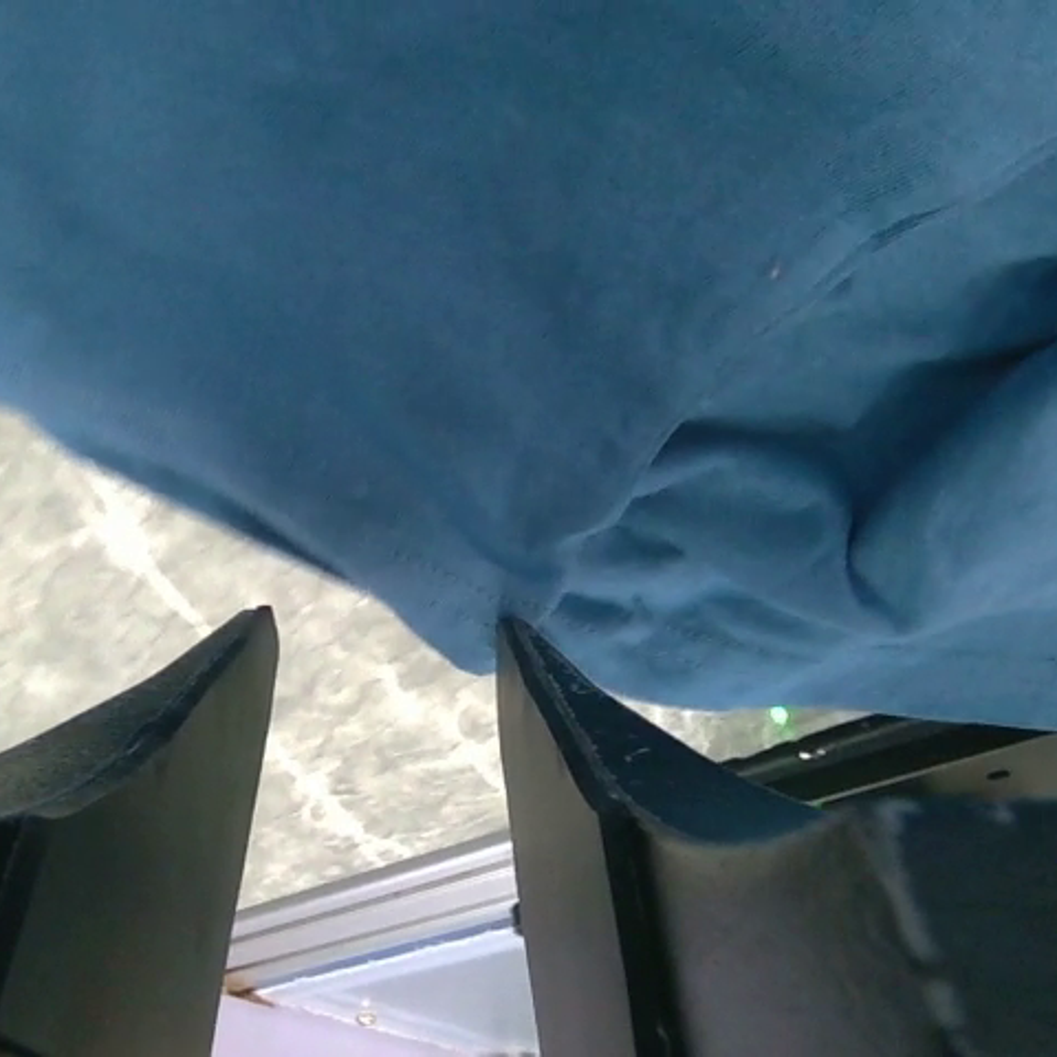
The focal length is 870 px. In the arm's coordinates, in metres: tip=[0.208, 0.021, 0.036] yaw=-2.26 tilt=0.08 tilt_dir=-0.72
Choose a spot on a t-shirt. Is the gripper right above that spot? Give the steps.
T-shirt: at (672, 331)
Going straight down, the gripper lands at: (385, 587)
Gap right in the image: about 0.044 m
Gap up in the image: about 0.049 m
Image right, in the arm's axes = (cos(yaw), sin(yaw)) = (cos(-2.26), sin(-2.26)) = (-0.636, -0.772)
Image up, in the arm's axes = (-sin(yaw), cos(yaw)) = (0.772, -0.636)
Move = gap right * image right + gap up * image up = 0.044 * (-0.636, -0.772) + 0.049 * (0.772, -0.636) = (0.010, -0.065) m
Goal = tip + move = (0.208, 0.021) + (0.010, -0.065) = (0.218, -0.044) m
Distance to move = sqrt(0.010^2 + (-0.065)^2) = 0.066 m
Lined up (within 0.02 m)? 0.066 >= 0.02, so no
